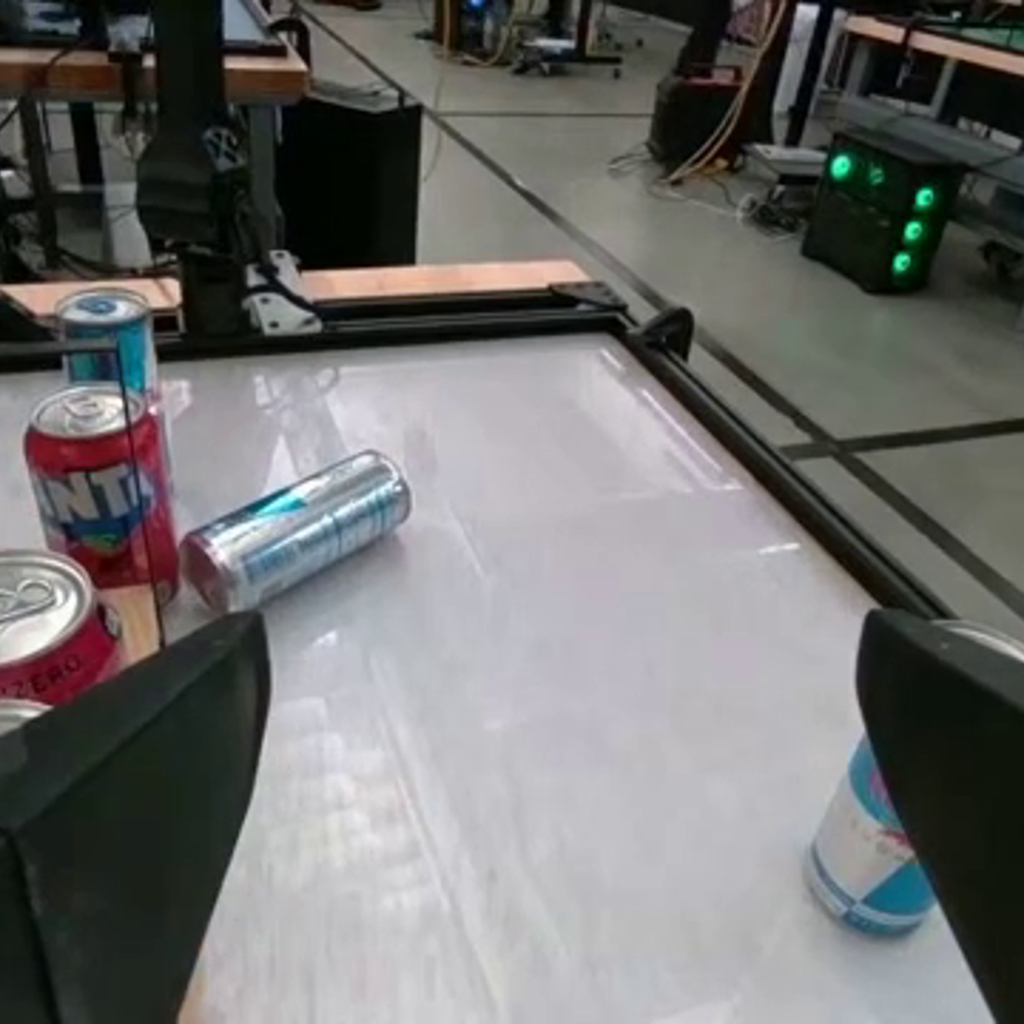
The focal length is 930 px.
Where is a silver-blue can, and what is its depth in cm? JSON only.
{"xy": [308, 524], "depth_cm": 51.9}
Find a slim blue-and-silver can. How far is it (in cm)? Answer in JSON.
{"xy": [866, 880], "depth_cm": 37.4}
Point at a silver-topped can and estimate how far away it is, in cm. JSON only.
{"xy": [7, 624], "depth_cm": 26.9}
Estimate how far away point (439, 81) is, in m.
6.04
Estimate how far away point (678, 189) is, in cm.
477.2
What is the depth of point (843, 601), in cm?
57.7
